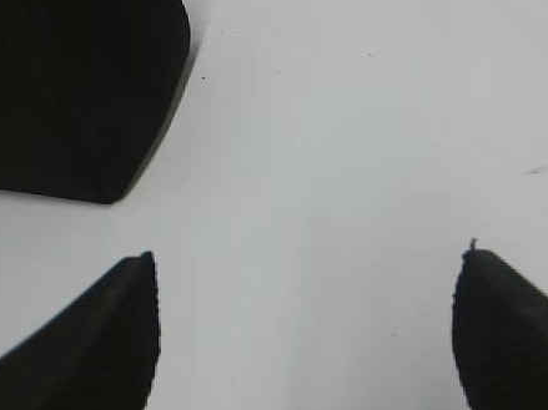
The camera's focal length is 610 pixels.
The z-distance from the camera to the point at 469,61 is 0.441 m.
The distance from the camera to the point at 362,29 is 0.470 m.
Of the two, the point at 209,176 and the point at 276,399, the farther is the point at 209,176.
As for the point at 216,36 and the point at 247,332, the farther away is the point at 216,36.
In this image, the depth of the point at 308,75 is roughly 0.447 m.
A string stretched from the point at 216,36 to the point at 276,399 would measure 0.283 m.
